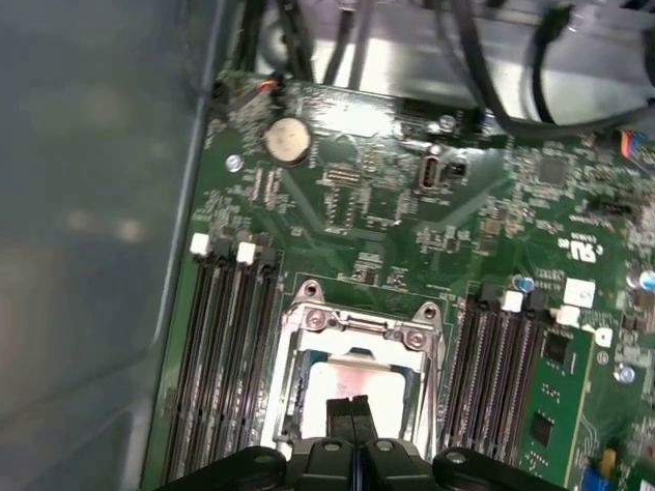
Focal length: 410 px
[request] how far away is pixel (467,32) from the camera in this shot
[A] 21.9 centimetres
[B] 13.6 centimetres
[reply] [B]
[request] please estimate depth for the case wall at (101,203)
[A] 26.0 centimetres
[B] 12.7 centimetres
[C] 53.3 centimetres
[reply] [B]
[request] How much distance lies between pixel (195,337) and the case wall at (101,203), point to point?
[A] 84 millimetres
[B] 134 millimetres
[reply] [A]
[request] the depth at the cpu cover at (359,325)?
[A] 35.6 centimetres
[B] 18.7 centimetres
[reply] [B]
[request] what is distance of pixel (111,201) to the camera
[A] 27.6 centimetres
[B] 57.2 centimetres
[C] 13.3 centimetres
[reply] [C]
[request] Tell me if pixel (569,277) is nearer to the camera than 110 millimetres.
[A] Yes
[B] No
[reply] [B]
